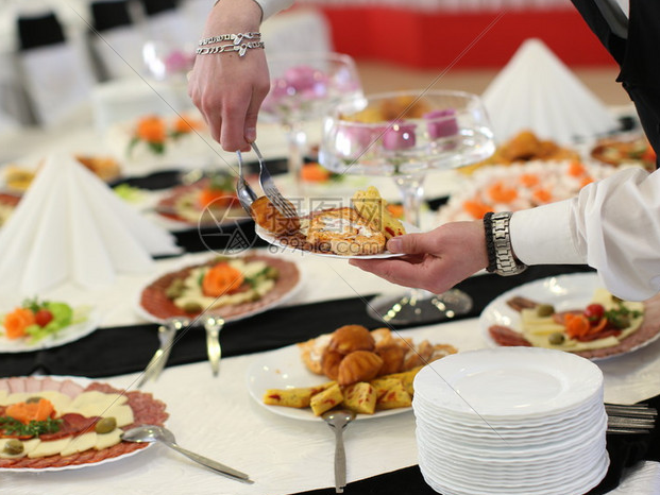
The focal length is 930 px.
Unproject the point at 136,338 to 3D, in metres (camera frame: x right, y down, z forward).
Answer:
(-0.39, 0.18, 1.88)

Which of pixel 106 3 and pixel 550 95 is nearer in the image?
pixel 550 95

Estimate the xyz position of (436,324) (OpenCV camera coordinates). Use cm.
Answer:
(21, 15, 183)

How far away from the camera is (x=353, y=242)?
1368 millimetres

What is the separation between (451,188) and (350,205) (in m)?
1.14

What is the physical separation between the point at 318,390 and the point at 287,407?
6cm

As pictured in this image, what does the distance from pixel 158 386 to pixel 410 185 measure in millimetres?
644

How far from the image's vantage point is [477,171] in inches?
103

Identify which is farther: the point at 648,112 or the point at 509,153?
the point at 509,153

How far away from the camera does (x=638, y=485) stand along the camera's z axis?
1.24 metres

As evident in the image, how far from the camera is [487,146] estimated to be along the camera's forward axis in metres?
1.93

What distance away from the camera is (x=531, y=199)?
2.25 m

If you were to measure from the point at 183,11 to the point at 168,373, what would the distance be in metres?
6.19

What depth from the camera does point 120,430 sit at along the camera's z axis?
1447 mm

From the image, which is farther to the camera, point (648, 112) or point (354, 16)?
point (354, 16)

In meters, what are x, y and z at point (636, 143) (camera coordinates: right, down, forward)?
(0.90, -0.30, 2.76)

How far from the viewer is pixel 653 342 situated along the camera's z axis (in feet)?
5.44

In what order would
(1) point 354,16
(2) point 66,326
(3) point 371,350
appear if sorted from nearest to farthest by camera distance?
(3) point 371,350 → (2) point 66,326 → (1) point 354,16

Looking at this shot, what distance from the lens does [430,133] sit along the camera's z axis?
192 centimetres

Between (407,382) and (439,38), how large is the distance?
304 inches

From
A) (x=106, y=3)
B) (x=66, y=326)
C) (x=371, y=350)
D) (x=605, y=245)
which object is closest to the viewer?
(x=605, y=245)

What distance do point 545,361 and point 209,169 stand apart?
1.94m

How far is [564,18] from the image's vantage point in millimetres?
8139
